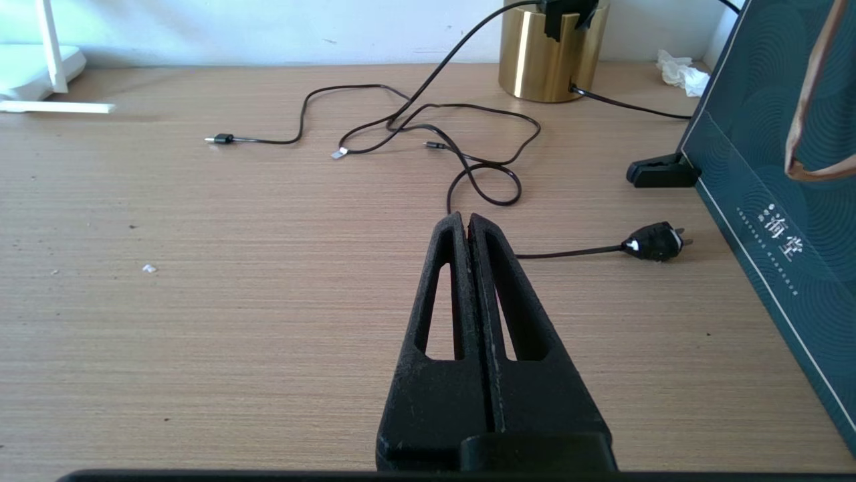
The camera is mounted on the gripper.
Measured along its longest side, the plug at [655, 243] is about 5 cm.
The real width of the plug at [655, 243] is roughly 3 cm.
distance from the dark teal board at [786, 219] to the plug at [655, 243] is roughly 9 cm
